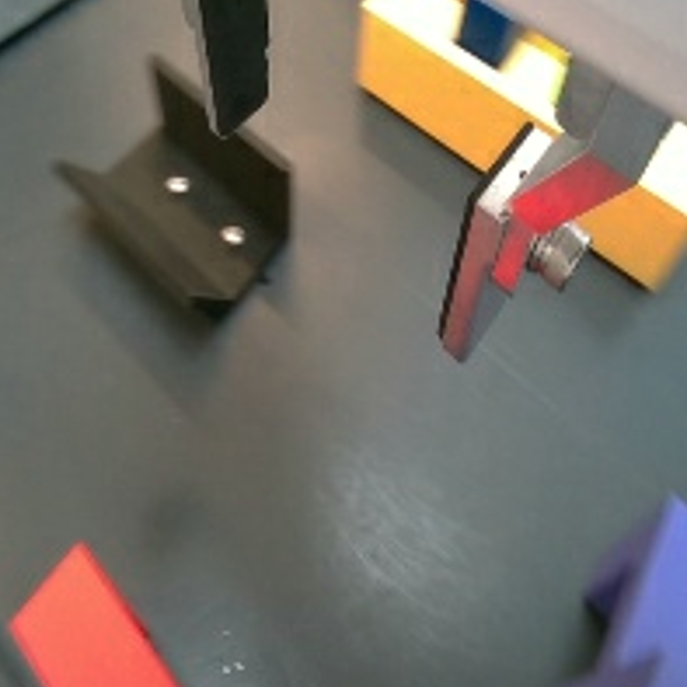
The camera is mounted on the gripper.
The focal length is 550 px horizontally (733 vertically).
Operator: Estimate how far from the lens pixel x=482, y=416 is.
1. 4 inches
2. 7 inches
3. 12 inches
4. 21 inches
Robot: 3
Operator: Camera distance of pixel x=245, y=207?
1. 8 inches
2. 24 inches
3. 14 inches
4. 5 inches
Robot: 3
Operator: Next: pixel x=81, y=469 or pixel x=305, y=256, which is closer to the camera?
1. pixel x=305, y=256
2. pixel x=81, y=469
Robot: 2
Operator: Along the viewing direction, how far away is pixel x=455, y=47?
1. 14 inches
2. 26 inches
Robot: 1
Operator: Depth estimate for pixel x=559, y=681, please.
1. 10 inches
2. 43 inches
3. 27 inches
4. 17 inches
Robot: 1
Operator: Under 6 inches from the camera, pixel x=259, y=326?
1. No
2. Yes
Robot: 1
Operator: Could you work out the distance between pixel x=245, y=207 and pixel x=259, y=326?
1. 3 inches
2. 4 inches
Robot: 1
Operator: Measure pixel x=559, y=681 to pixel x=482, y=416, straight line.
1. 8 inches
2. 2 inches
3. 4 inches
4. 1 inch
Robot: 3
